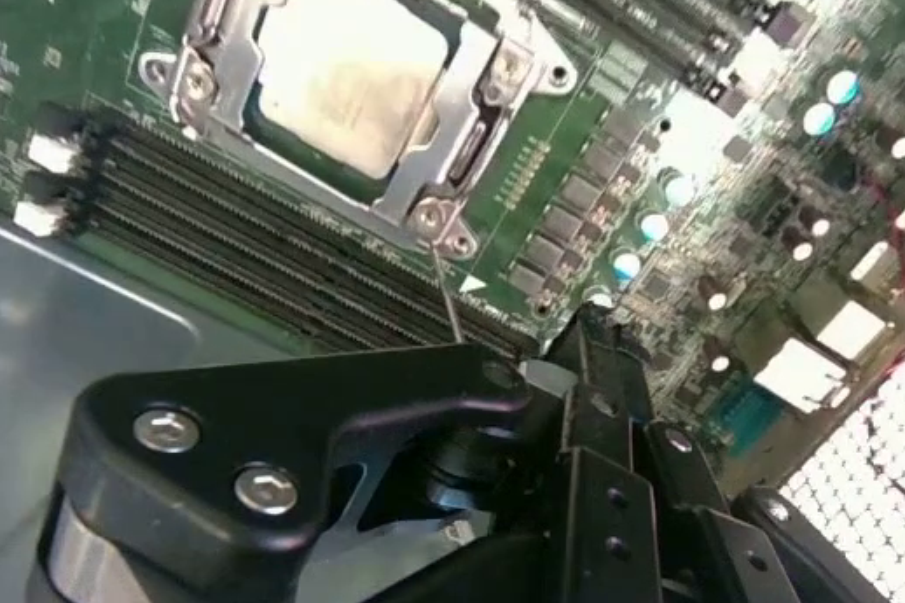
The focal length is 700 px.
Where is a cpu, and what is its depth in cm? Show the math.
Location: (352, 74)
Endpoints: (264, 27), (419, 107)
Size in pixels = √((419 - 264)² + (107 - 27)²) = 174 px
Physical size ≈ 4.3 cm
Distance = focal length × physical size / size in pixels = 700 × 4.3 / 174 = 17.3 cm
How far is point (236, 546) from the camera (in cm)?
6.4
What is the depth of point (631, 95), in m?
0.189
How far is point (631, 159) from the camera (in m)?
0.197
